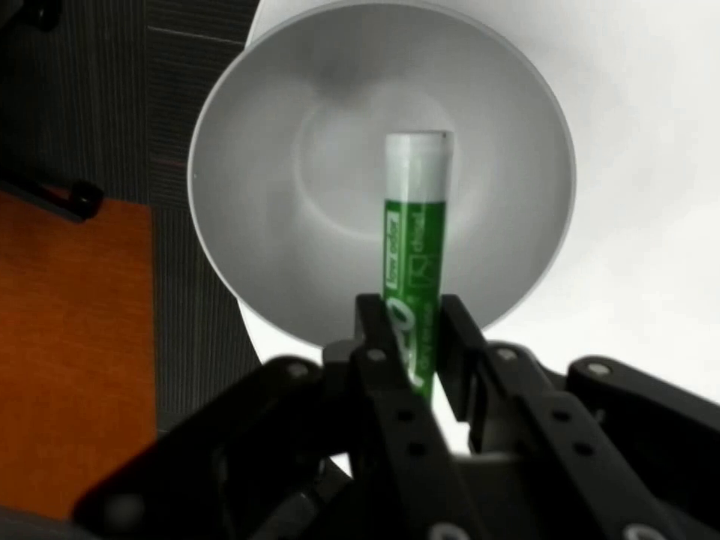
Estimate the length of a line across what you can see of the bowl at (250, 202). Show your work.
True size ≈ 18.0 cm
Opposite edges: (188, 190), (572, 145)
Size in pixels = √((572 − 188)² + (190 − 145)²) = 387 px
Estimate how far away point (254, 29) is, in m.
0.310
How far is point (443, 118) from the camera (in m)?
0.294
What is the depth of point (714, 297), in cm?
32.0
